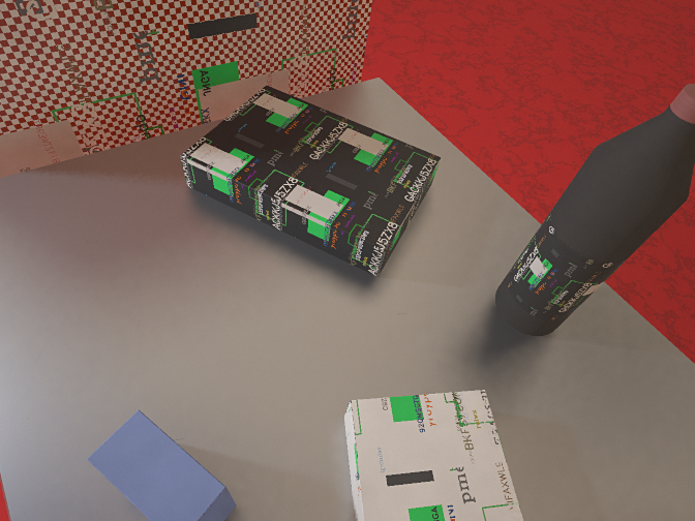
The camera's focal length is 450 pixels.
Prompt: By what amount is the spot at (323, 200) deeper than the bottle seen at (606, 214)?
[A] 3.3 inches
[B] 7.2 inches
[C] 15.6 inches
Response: B

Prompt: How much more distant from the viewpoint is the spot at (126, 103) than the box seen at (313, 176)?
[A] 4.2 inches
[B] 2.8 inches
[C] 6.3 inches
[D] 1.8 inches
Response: A

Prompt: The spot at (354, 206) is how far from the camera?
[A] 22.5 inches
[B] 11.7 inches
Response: A

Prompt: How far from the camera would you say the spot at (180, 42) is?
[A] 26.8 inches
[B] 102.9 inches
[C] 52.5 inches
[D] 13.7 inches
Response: A

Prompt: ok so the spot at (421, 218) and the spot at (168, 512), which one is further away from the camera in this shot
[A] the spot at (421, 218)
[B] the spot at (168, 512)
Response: A

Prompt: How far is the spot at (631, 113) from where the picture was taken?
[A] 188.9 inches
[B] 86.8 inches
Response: B

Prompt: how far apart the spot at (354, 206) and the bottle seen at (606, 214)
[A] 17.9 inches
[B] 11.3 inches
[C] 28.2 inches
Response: B

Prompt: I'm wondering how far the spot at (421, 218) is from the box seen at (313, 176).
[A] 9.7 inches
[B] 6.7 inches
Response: B

